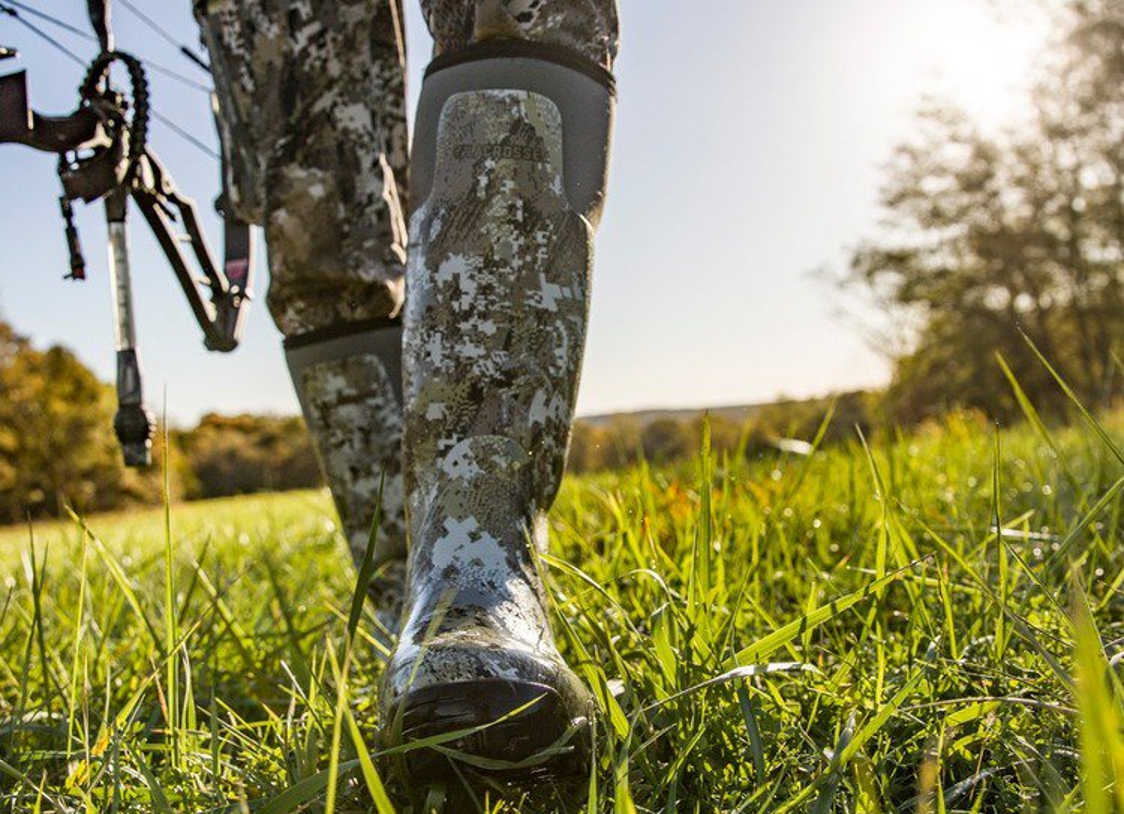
In the real world, how wide is the camouflage rubber boot near (495, 395)? 10.7cm
Figure out the length of the camouflage rubber boot near (495, 395). 46.4cm
How long is the boot toe in actual size? 10.9cm
depth of the camouflage rubber boot near (495, 395) 90.6cm
i need the depth for the boot toe 75.0cm
Using depth, how far is the boot toe near (492, 714) from the camouflage rubber boot near (495, 395)? 23.0cm
